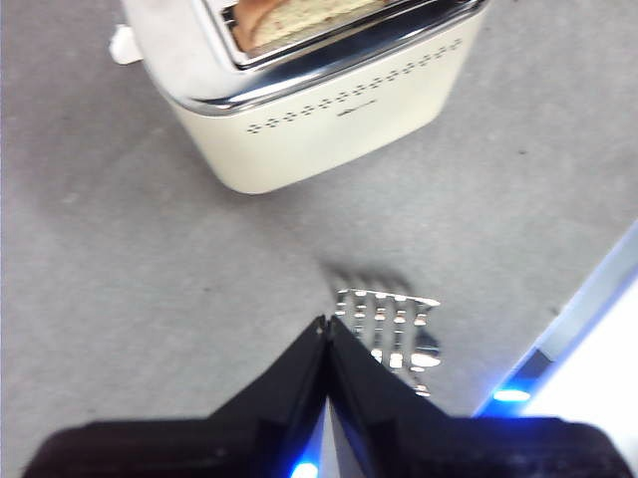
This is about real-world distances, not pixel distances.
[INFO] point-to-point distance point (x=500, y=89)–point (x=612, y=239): 7.7 in
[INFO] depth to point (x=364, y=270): 17.5 in
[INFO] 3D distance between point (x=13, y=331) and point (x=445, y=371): 16.1 in
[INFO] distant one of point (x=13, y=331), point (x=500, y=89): Point (x=500, y=89)
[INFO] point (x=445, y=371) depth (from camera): 16.6 in
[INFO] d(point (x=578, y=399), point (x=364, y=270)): 9.1 in
